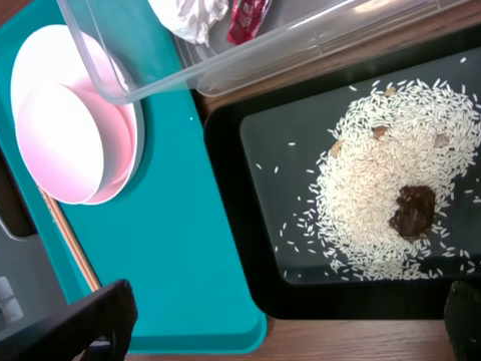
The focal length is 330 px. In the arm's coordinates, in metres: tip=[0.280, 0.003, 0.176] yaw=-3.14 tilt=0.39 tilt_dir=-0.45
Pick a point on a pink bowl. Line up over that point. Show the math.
Pink bowl: pixel (72, 130)
Going straight down, the gripper lands at: (368, 168)
Offset right in the picture: about -0.307 m
Offset up in the picture: about 0.018 m
Picture right, in the arm's axes = (cos(yaw), sin(yaw)) = (cos(-3.14), sin(-3.14)) = (-1.000, -0.002)
Picture up, in the arm's axes = (-sin(yaw), cos(yaw)) = (0.002, -1.000)
Move = offset right * picture right + offset up * picture up = -0.307 * (-1.000, -0.002) + 0.018 * (0.002, -1.000) = (0.307, -0.017) m
New position = tip + move = (0.280, 0.003) + (0.307, -0.017) = (0.587, -0.014) m
Distance to move = sqrt(0.307^2 + (-0.017)^2) = 0.307 m
Already lined up (within 0.02 m)? 0.307 >= 0.02, so no
